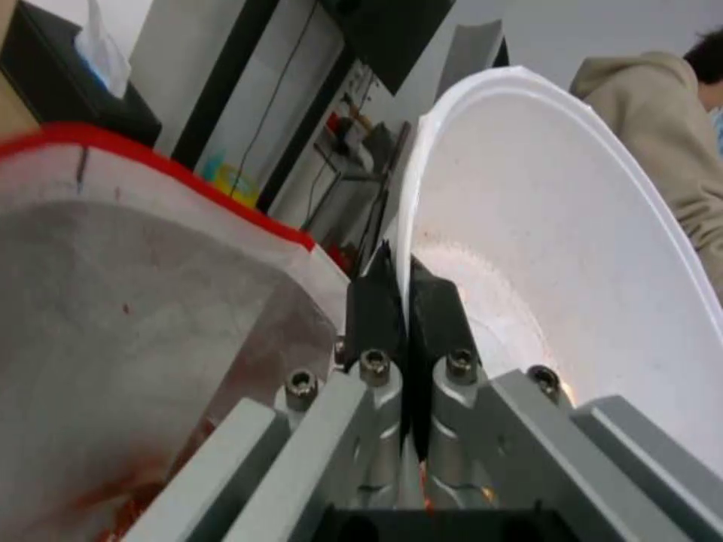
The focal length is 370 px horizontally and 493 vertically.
> Quick check: how far is the large white bowl @ (573, 249) from pixel (387, 144)?
2180 mm
> Report the depth value at the large white bowl @ (573, 249).
215 mm
> What's the distance to pixel (375, 378) from the camera position?
86 mm
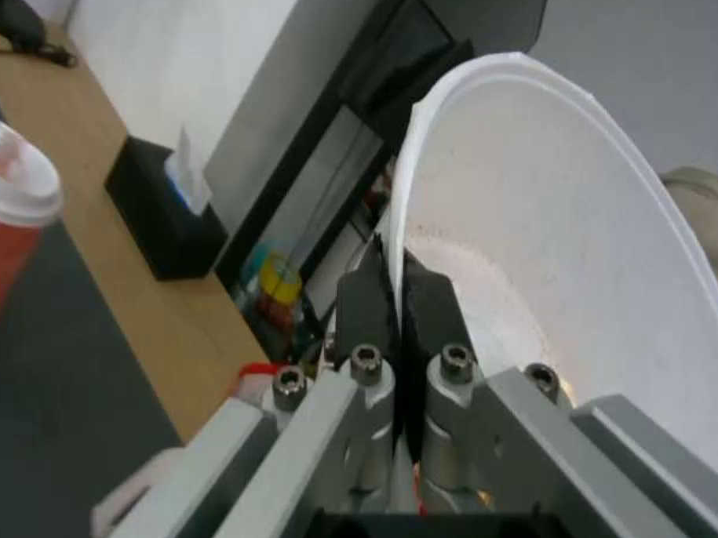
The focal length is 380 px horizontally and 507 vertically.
> Quick check: how far is pixel (105, 218) from the white bowl @ (572, 241)?
765 mm
> Report the depth value at the white bowl @ (572, 241).
213 mm
> What's the distance to pixel (86, 194) from the camera position?
691 mm
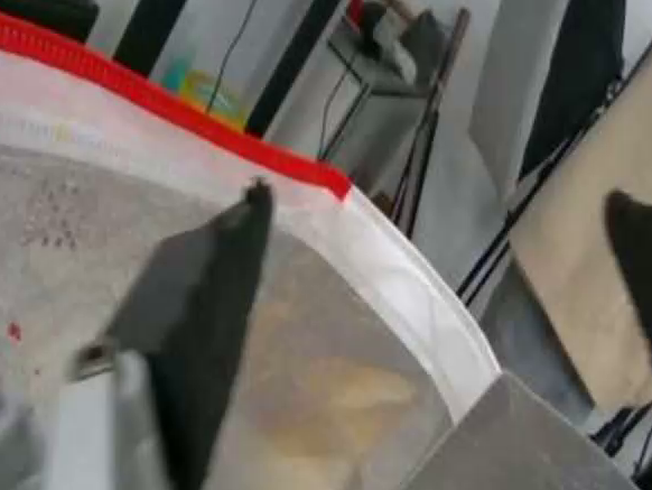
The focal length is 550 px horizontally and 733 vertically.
> Quick check: how far is pixel (331, 0) from pixel (453, 47)?
1261 mm
> Report the depth value at pixel (595, 8).
1307 mm
> What's the distance to pixel (570, 10) from the camera position?
1271 mm
